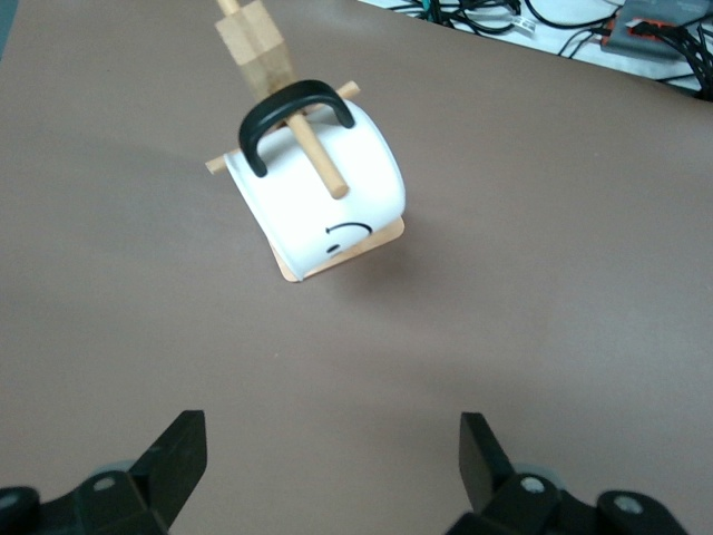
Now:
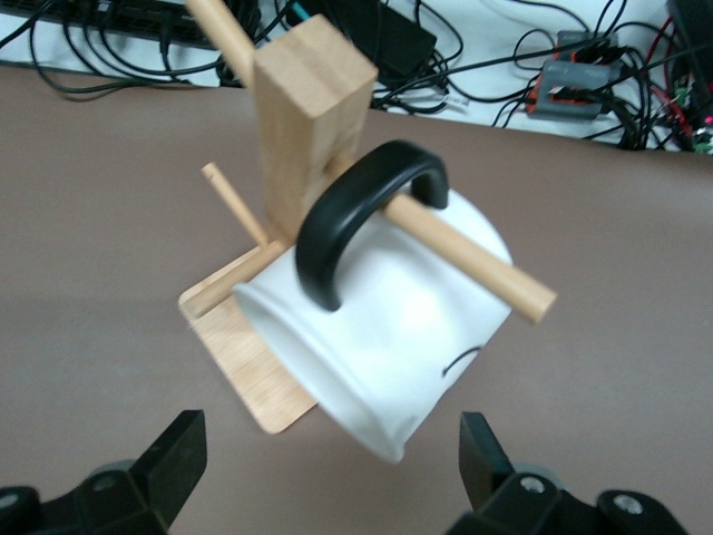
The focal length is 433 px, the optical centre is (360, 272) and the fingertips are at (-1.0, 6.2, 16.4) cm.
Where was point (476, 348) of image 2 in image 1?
[358, 224]
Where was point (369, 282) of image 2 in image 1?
[286, 165]
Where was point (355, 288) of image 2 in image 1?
[278, 167]
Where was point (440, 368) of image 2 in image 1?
[324, 227]
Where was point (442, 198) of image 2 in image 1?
[346, 121]
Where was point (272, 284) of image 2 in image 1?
[236, 155]
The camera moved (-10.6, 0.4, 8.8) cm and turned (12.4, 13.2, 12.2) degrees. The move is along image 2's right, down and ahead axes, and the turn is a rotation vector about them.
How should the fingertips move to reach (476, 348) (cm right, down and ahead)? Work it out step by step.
Same point in image 1: (358, 224)
Lens distortion: small
Corrected for the turn = (358, 224) rotated by (-12.4, -13.2, -12.2) degrees = (256, 330)
Disparity in x = 256 - 476 = -220 px
Pixels from centre = 256 - 360 = -104 px
Depth = (focal length * move right - pixels from centre * move ahead) / disparity = (433 * (-10.6) - (-104) * 8.8) / (-220) = (-4589.8 - (-915.2)) / (-220) = -3674.6 / (-220) = 16.7 cm
Right of the camera = (x - centre x) * depth / focal length = (476 - 360) * 16.7 / 433 = 4.5 cm
Down from the camera = (y - centre y) * depth / focal length = (348 - 272) * 16.7 / 433 = 2.9 cm
Offset = (right, down, depth) - fingertips = (4.5, 2.9, 16.7) - (-1.0, 6.2, 16.4) = (5.5, -3.3, 0.3) cm
Between the fingers? no
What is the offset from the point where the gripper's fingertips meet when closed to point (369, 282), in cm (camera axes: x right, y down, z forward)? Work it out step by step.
Same point in image 1: (286, 165)
Lens distortion: small
Corrected for the turn = (286, 165) rotated by (-12.4, -13.2, -12.2) degrees = (169, 286)
Disparity in x = 169 - 369 = -200 px
Pixels from centre = 169 - 360 = -191 px
Depth = (focal length * move right - pixels from centre * move ahead) / disparity = (433 * (-10.6) - (-191) * 8.8) / (-200) = (-4589.8 - (-1680.8)) / (-200) = -2909 / (-200) = 14.5 cm
Right of the camera = (x - centre x) * depth / focal length = (369 - 360) * 14.5 / 433 = 0.3 cm
Down from the camera = (y - centre y) * depth / focal length = (282 - 272) * 14.5 / 433 = 0.3 cm
Offset = (right, down, depth) - fingertips = (0.3, 0.3, 14.5) - (-1.0, 6.2, 16.4) = (1.3, -5.9, -1.9) cm
Between the fingers? no
